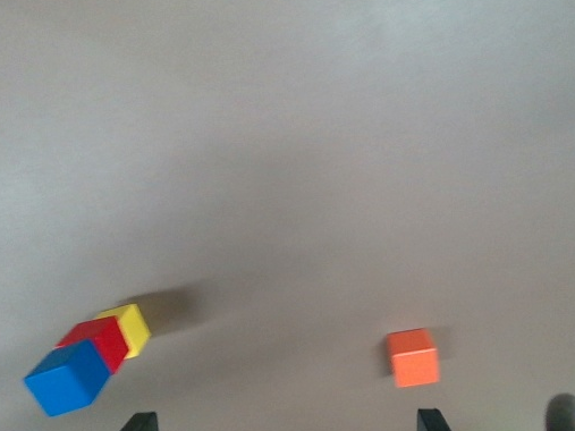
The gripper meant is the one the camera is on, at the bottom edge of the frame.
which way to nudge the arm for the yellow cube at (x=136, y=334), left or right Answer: left
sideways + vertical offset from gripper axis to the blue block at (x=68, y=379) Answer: 22cm left, then 8cm down
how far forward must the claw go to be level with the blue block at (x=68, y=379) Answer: 24cm
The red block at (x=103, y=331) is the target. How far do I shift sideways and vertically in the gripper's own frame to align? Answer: 22cm left, then 6cm down
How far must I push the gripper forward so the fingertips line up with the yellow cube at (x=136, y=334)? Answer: 37cm
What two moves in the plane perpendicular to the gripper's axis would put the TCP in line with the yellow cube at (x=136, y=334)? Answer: 21cm left, then 8cm down
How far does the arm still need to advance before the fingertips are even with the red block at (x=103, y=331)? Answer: 30cm
